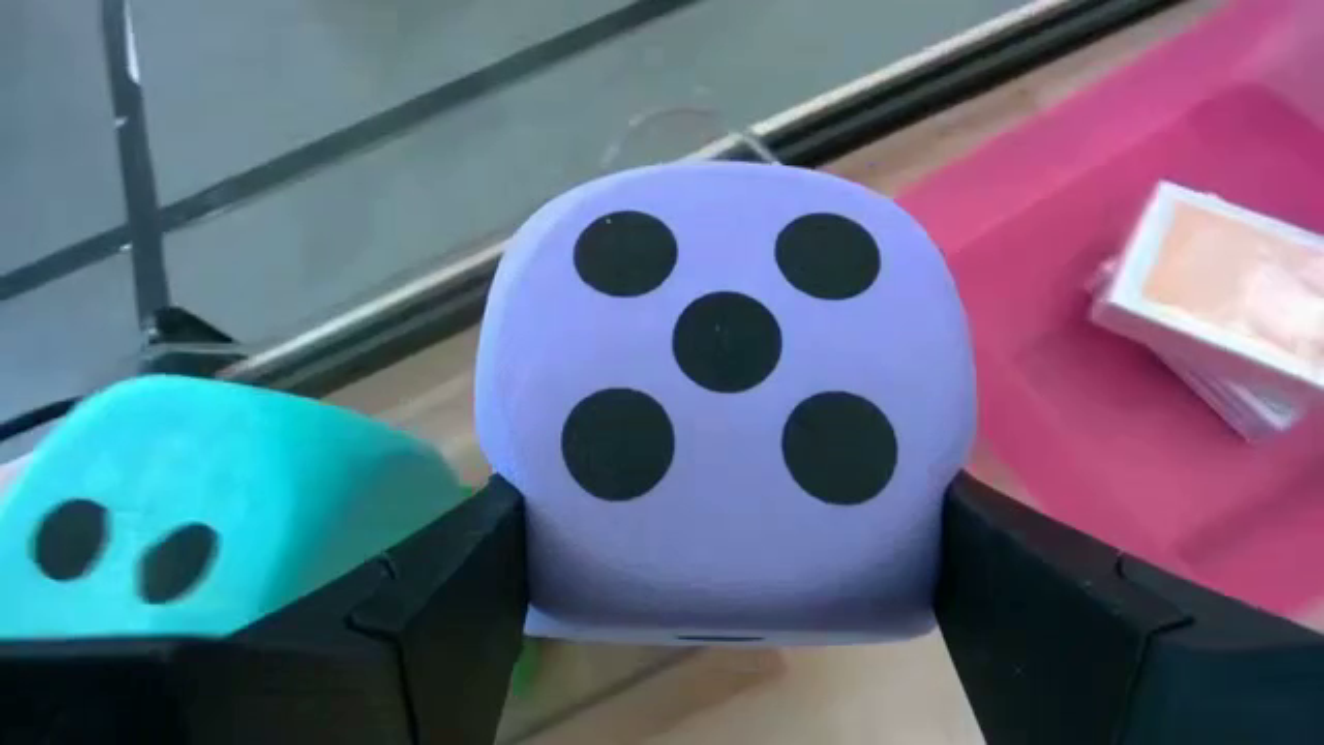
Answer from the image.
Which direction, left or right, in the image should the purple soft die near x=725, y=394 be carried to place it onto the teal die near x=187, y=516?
left
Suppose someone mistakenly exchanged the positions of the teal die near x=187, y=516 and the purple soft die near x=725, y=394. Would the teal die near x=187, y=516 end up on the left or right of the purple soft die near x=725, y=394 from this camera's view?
right
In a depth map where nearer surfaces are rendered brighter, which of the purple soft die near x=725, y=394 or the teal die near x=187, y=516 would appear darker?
the teal die
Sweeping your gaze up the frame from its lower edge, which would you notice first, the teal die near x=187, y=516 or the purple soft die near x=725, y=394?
the teal die
